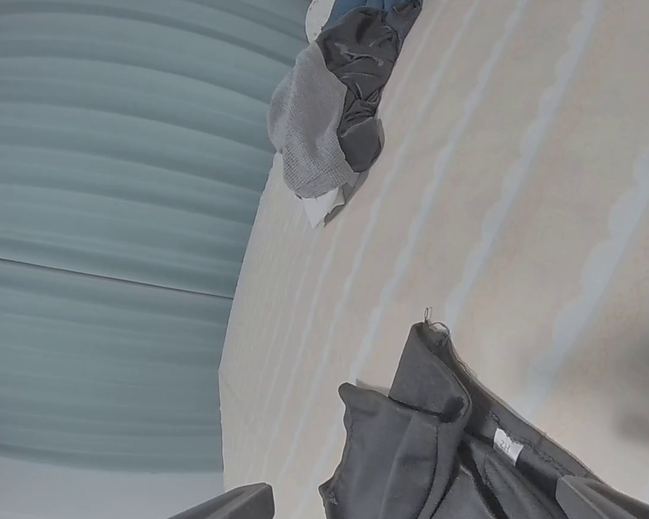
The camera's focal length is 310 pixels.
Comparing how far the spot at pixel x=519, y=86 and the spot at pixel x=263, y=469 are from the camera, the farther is the spot at pixel x=263, y=469.
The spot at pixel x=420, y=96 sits 30.8 centimeters from the camera.
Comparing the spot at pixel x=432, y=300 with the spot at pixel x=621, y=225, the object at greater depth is the spot at pixel x=432, y=300.
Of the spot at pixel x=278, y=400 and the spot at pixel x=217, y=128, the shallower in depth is the spot at pixel x=278, y=400.
